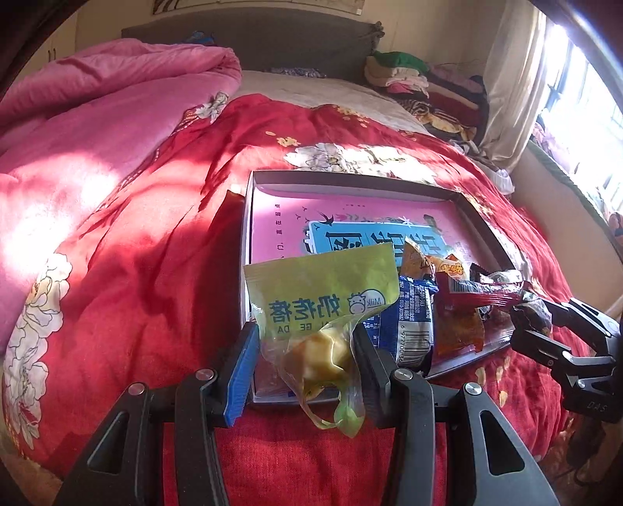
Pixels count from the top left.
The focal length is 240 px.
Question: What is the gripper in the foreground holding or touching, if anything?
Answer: It is holding a green and clear plastic snack bag between its jaws.

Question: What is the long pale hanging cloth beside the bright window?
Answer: Curtain

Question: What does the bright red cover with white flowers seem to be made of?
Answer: Fabric

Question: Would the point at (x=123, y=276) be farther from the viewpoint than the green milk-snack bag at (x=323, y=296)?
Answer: Yep

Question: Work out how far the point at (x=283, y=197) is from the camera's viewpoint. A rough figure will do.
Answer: 26cm

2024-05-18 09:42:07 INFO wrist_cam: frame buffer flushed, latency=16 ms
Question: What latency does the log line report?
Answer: The log line reports a latency of 16 ms.

